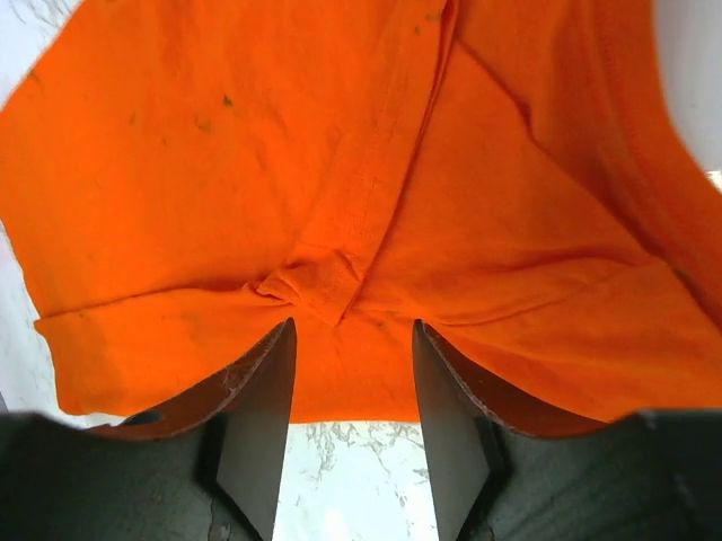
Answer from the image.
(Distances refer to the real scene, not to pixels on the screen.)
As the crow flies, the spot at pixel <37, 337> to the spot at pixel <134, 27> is 42.1 centimetres.
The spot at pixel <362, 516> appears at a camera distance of 29.6 centimetres.
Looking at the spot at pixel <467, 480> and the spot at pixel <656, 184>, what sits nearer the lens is the spot at pixel <467, 480>.
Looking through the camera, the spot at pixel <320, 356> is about 27.1 centimetres away.
